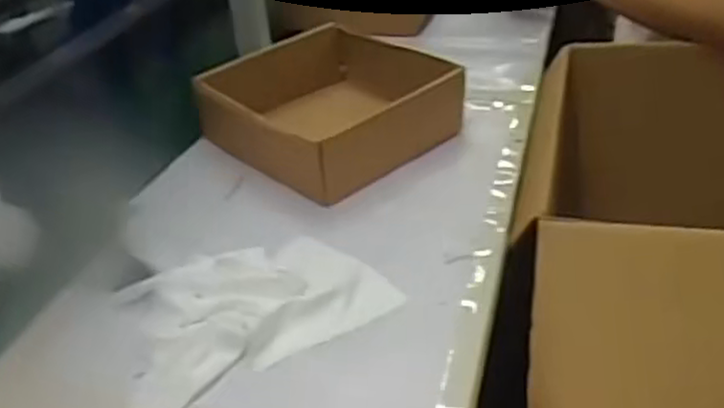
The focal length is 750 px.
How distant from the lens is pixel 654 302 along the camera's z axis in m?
0.620

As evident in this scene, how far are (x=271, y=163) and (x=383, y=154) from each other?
0.105 m

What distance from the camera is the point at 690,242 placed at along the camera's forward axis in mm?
622

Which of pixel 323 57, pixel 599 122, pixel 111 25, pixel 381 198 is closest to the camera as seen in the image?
pixel 381 198

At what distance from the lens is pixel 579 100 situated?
2.983 feet

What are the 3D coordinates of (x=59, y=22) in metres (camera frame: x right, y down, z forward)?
(-0.504, -0.302, 1.248)

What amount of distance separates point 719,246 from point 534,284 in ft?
0.539

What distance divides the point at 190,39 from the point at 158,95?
0.149m

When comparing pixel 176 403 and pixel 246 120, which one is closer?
pixel 176 403

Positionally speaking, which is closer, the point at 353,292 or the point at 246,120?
the point at 353,292

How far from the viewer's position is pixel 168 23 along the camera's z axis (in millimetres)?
1396

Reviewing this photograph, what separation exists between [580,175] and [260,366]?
556mm

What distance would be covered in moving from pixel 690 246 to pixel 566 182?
31.5 cm

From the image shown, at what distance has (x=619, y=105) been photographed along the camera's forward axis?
903 mm

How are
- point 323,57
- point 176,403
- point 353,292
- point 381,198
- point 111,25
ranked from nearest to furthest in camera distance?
point 176,403
point 353,292
point 381,198
point 323,57
point 111,25

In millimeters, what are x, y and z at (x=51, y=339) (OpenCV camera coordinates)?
(-217, 95, 523)

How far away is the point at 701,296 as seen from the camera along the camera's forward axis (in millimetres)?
621

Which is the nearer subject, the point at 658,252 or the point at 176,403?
the point at 176,403

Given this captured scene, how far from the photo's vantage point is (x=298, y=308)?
54.6 centimetres

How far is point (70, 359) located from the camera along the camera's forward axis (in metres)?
0.508

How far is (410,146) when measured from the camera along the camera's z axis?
2.367 ft

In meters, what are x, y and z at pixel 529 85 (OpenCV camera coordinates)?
(0.188, -0.133, 0.841)

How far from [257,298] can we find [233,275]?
0.027 metres
